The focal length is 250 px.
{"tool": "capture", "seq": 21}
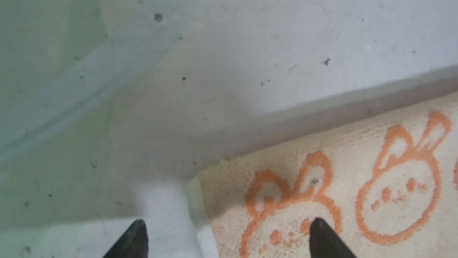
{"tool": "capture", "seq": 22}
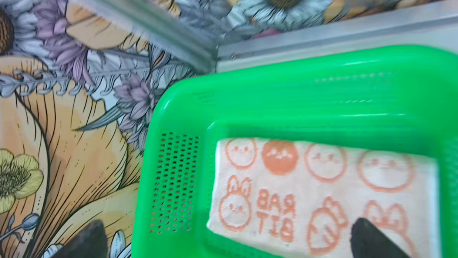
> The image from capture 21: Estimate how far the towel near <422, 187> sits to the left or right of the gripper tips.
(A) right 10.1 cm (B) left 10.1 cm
(A)
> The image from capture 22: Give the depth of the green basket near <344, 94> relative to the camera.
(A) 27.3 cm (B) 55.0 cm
(A)
